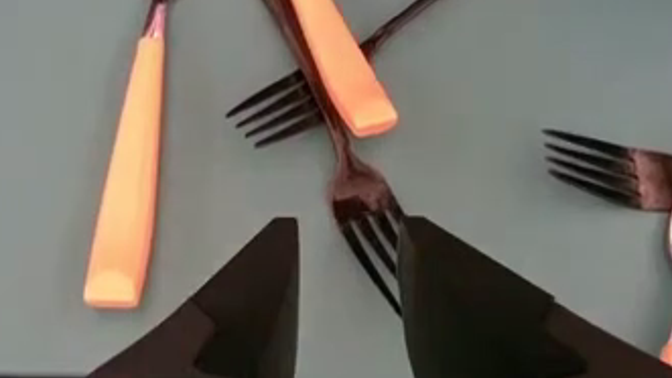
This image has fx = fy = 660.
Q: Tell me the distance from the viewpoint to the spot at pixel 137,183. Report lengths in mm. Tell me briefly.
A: Roughly 234 millimeters from the viewpoint.
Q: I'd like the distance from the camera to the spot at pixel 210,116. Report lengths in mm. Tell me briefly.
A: 259 millimeters, roughly.
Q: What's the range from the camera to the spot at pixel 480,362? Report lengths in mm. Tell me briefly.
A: The depth is 74 millimeters.
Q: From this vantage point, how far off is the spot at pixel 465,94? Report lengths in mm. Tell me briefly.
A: About 276 millimeters.
